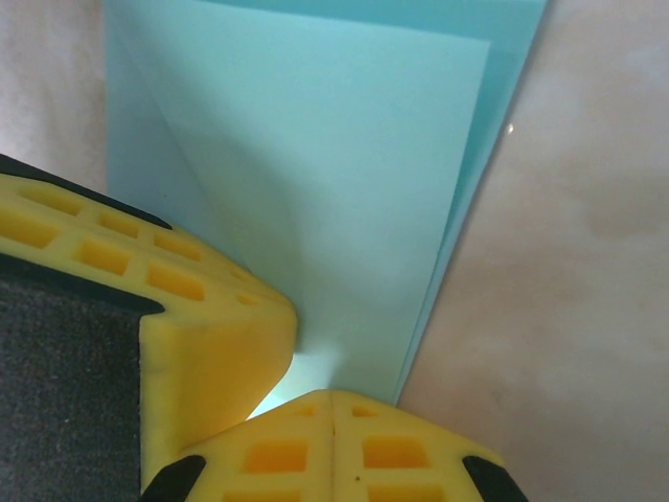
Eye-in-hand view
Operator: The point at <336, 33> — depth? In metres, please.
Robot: 0.069 m or so.
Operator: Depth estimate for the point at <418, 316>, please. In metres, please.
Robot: It's 0.075 m away.
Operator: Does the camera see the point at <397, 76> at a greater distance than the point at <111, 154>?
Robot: no
